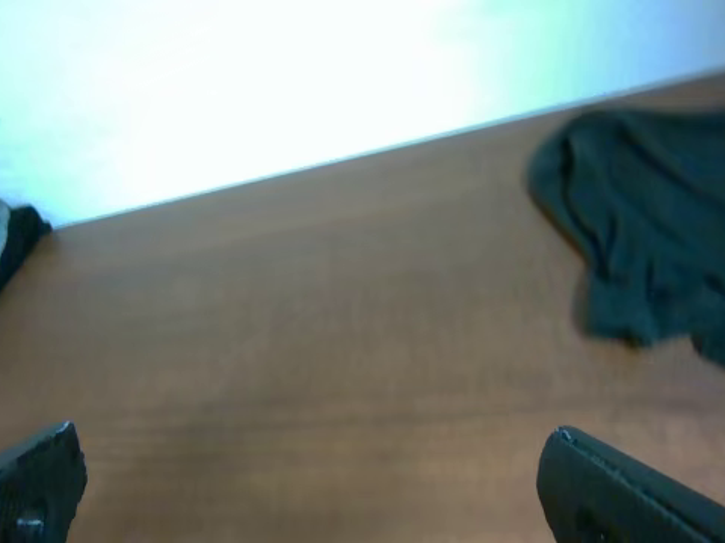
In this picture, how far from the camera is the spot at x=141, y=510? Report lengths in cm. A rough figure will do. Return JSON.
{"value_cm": 31}

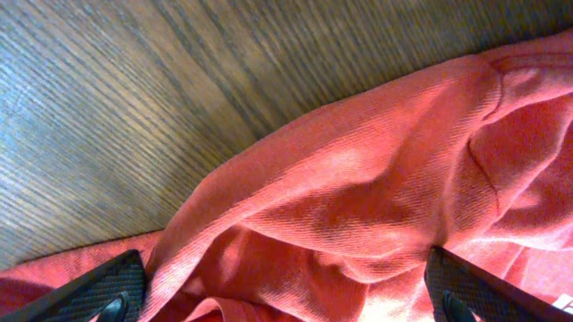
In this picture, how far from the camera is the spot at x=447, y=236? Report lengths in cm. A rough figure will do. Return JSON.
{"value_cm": 11}

